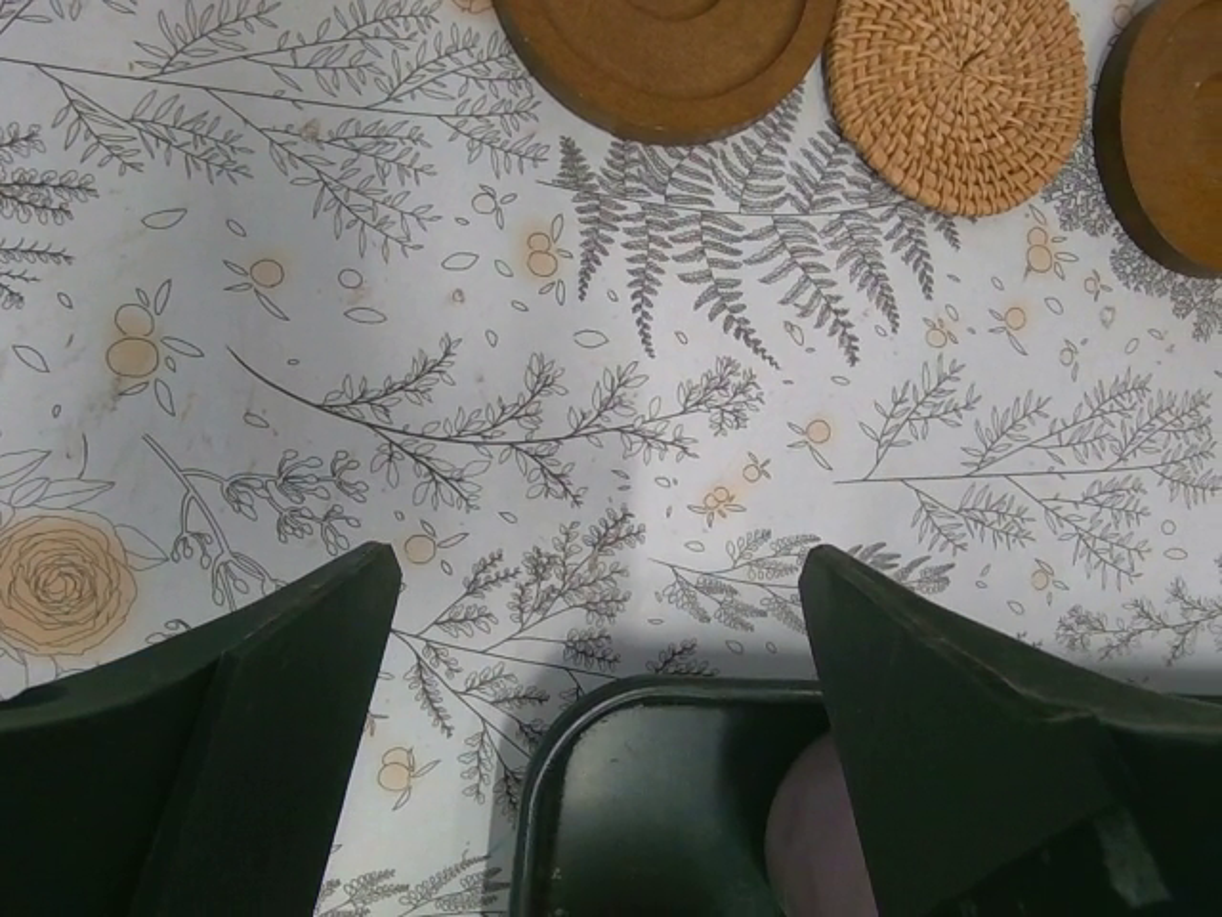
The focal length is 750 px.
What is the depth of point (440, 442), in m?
0.221
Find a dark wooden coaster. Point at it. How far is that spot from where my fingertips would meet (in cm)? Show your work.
Where the fingertips would meet: pixel (596, 561), depth ≈ 14.9 cm
Dark wooden coaster: pixel (659, 71), depth ≈ 22.2 cm
Forward = object depth - fingertip depth = 22.2 - 14.9 = 7.3 cm
Right of the fingertips ≈ 1.7 cm
Down from the fingertips ≈ -13.8 cm
Distance = √(forward² + right² + down²) = √(7.3² + 1.7² + (-13.8)²) = 15.7 cm
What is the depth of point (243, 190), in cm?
20.5
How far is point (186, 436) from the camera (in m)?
0.204
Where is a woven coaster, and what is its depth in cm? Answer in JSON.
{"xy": [957, 94], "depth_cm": 24.8}
